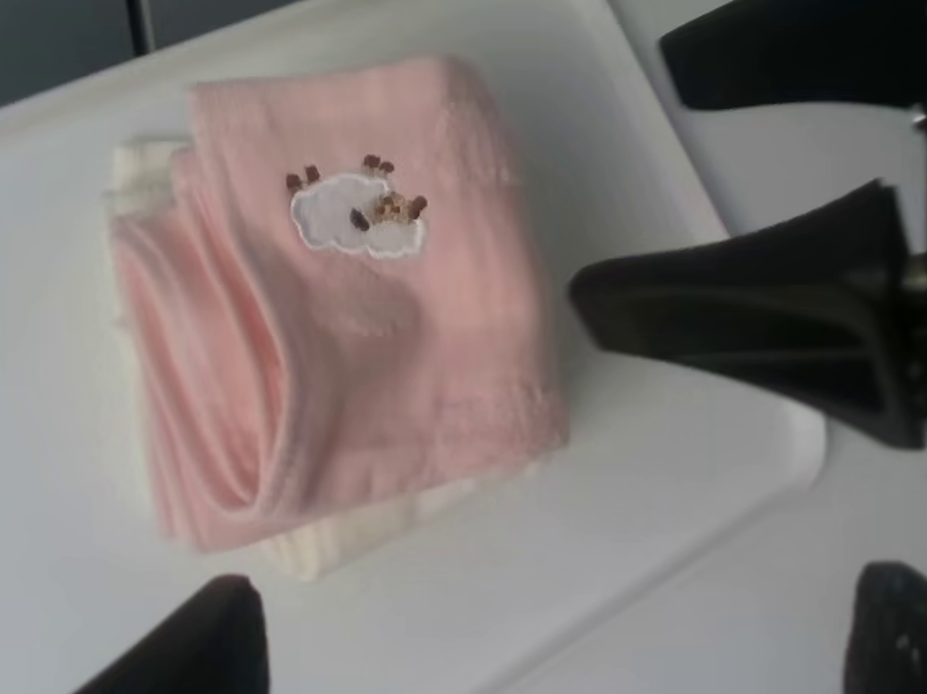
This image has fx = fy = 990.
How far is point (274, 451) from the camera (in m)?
0.288
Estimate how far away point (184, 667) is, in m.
0.088
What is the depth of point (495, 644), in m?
0.375
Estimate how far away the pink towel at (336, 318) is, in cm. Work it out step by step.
True size ≈ 13.4 cm
Opposite edges: (295, 79), (368, 501)
Size in the image = √((368 - 295)² + (501 - 79)²) = 428 px
Distance = focal length × true size / size in the image = 990 × 13.4 / 428 = 31.0 cm
